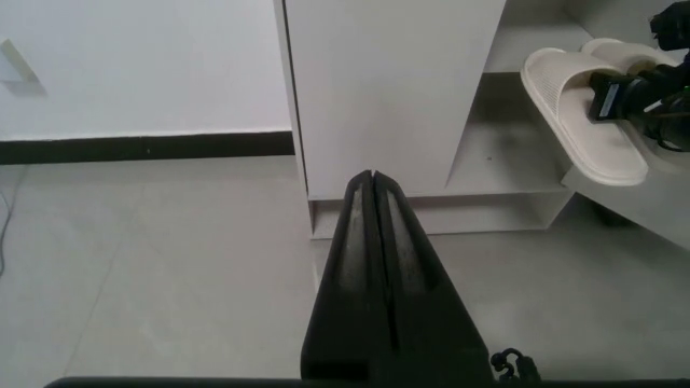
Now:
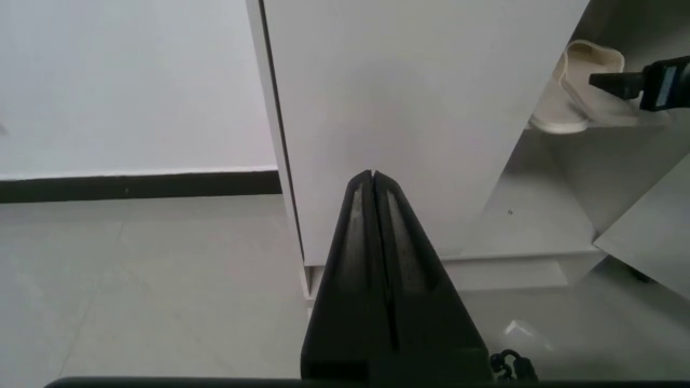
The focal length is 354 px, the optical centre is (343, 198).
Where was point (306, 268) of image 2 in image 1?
[310, 203]
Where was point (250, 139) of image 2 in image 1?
[260, 101]
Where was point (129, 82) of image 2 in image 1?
[157, 47]
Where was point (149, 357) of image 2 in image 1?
[174, 287]
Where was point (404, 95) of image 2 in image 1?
[391, 31]
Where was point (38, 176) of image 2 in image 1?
[70, 137]
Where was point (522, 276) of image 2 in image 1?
[501, 221]
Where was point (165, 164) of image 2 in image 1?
[184, 125]
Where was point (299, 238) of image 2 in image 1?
[306, 170]
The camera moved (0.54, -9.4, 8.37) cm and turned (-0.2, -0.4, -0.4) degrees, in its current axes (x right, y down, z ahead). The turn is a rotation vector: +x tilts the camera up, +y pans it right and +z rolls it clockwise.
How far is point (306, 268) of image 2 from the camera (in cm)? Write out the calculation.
Match in image 1: (310, 203)
Lens distortion: small
Corrected for the turn = (310, 203) rotated by (0.2, 0.4, 0.4) degrees = (312, 202)
Shift in y = 202 - 268 = -66 px
Pixels from centre = 202 - 198 = 4 px
Depth = (focal length * move down - pixels from centre * move ahead) / shift = (354 * (-9.4) - 4 * 8.37) / (-66) = (-3327.6 - 33.48) / (-66) = -3361.08 / (-66) = 50.9 cm
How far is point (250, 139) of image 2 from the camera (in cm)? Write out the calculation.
Match in image 1: (260, 101)
Lens distortion: small
Corrected for the turn = (260, 101) rotated by (0.2, 0.4, 0.4) degrees = (263, 99)
Shift in y = 99 - 139 = -40 px
Pixels from centre = 99 - 198 = -99 px
Depth = (focal length * move down - pixels from centre * move ahead) / shift = (354 * (-9.4) - (-99) * 8.37) / (-40) = (-3327.6 - (-828.63)) / (-40) = -2498.97 / (-40) = 62.5 cm
